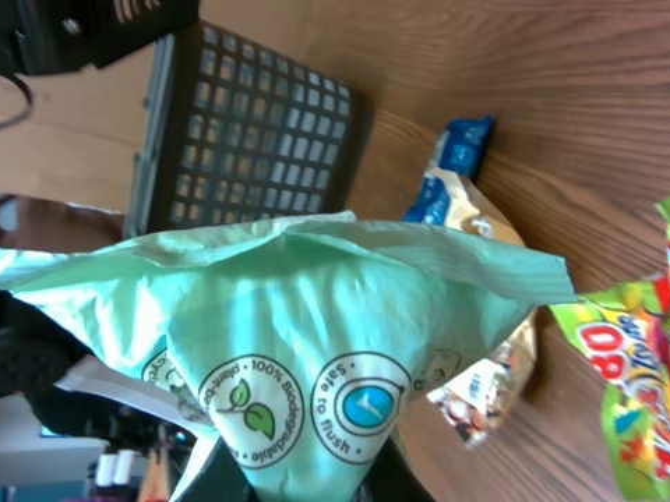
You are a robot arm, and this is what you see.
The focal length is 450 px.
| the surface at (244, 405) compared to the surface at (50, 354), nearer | The surface at (244, 405). |
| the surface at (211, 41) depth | 47.1 centimetres. |
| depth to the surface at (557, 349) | 34.7 centimetres. |
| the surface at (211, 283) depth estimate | 7.2 centimetres. |
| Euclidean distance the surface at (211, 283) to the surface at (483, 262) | 5.1 centimetres. |
